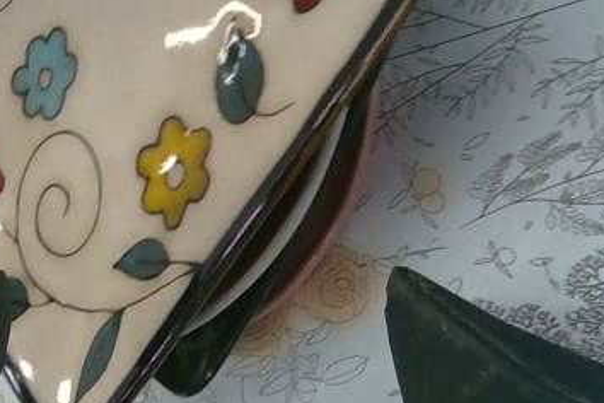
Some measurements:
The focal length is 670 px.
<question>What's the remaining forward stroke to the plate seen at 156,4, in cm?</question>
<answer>10.9</answer>
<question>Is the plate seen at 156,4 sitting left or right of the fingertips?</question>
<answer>left</answer>
